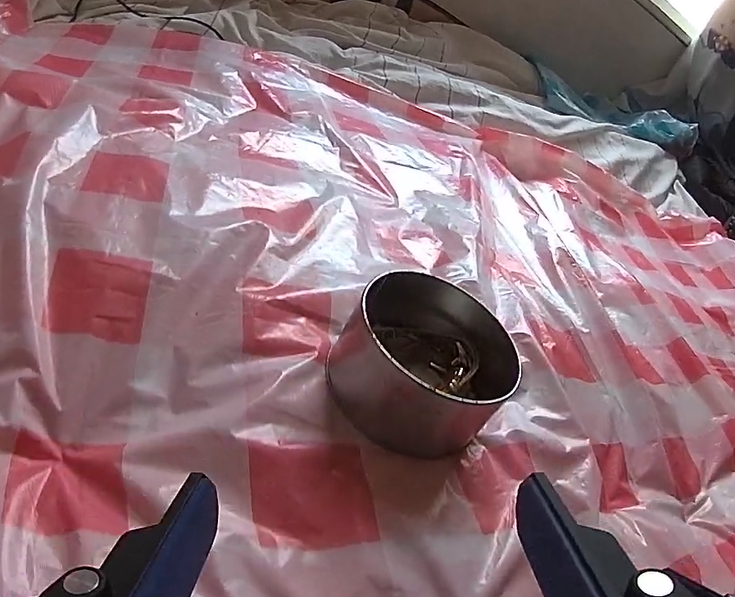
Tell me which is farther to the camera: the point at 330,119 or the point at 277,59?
the point at 277,59

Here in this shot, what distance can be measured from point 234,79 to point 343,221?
248mm

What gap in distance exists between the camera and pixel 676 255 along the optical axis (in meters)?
0.735

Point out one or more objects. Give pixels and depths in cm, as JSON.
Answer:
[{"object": "white quilt", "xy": [368, 39], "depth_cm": 79.2}, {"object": "round metal tin", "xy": [423, 387], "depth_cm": 22.9}, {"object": "red-and-white checked plastic sheet", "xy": [39, 277], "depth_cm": 22.5}]

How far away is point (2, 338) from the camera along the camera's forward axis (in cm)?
19.6

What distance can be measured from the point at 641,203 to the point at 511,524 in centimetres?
74.5

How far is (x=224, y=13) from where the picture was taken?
63.9 centimetres

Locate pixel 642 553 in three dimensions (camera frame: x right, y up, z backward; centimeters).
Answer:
(17.1, -15.1, -24.7)

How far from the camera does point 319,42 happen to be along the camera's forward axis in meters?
0.710

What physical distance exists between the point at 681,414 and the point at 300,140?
43.9 centimetres

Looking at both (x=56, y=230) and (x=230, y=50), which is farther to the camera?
(x=230, y=50)

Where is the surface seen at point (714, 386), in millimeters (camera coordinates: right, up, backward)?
(354, -80, -422)

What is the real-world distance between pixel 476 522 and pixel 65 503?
193 millimetres

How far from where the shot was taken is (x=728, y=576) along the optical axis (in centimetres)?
24.6

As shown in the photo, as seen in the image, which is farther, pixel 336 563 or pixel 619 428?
pixel 619 428

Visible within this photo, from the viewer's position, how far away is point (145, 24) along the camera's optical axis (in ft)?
1.783

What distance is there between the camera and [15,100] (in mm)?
309

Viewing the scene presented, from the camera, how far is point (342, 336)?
272 mm
